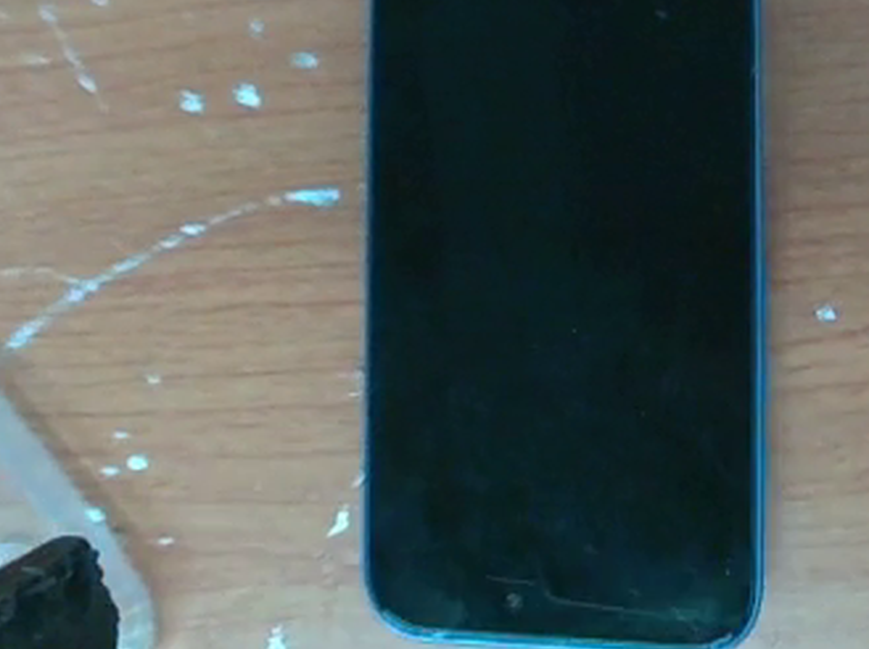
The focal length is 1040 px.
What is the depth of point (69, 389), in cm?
21.3
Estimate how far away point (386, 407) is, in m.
0.190
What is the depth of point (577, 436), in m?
0.182
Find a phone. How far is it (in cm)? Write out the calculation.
Pixel: (566, 56)
Edges: (369, 232), (762, 237)
Size in pixels = sqrt((762 - 369)^2 + (237 - 232)^2) = 393 px
Real size: about 7.1 cm
Distance = focal length * real size / size in pixels = 1040 * 7.1 / 393 = 18.8 cm
